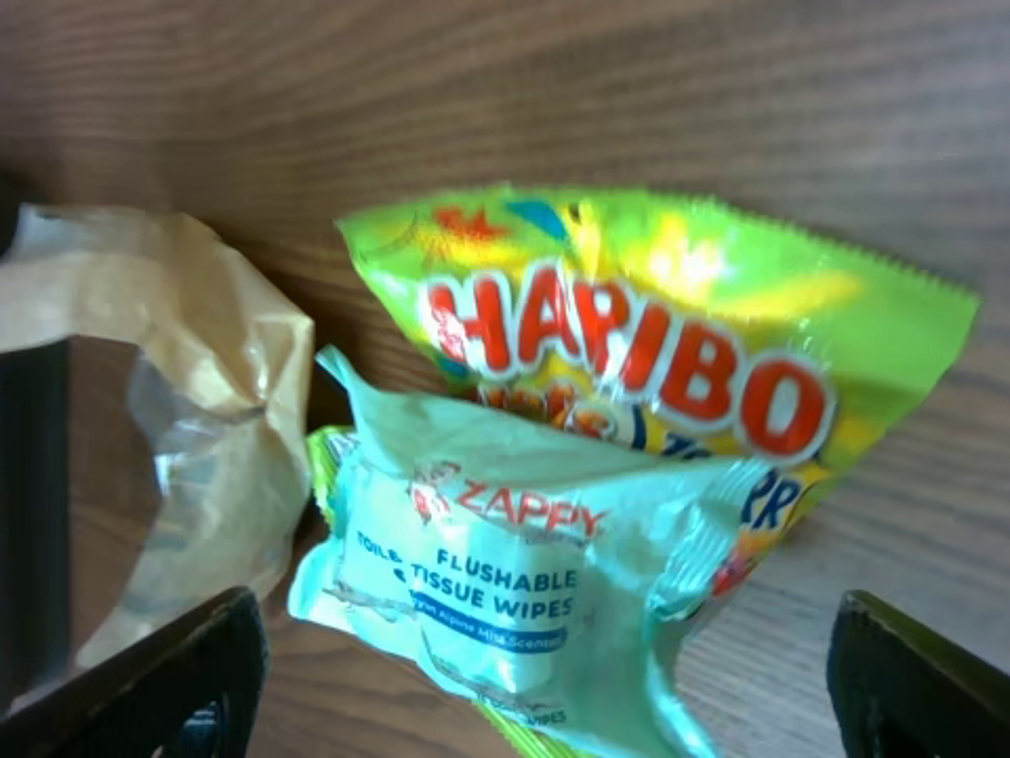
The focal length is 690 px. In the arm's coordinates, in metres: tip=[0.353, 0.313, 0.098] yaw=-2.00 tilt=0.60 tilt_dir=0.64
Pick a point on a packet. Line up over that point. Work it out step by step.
Packet: pixel (518, 559)
Going straight down, the gripper lands at: (684, 507)
Error right in the image ≈ -0.026 m
Error up in the image ≈ -0.009 m
Image right, in the arm's axes = (cos(yaw), sin(yaw)) = (cos(-2.00), sin(-2.00)) = (-0.416, -0.909)
Image up, in the arm's axes = (-sin(yaw), cos(yaw)) = (0.909, -0.416)
Move = error right * image right + error up * image up = -0.026 * (-0.416, -0.909) + (-0.009) * (0.909, -0.416) = (0.003, 0.027) m
Goal = tip + move = (0.353, 0.313) + (0.003, 0.027) = (0.356, 0.340) m
Length of the move = sqrt(0.003^2 + 0.027^2) = 0.027 m
Lined up to begin with (within 0.02 m)? 0.027 >= 0.02, so no
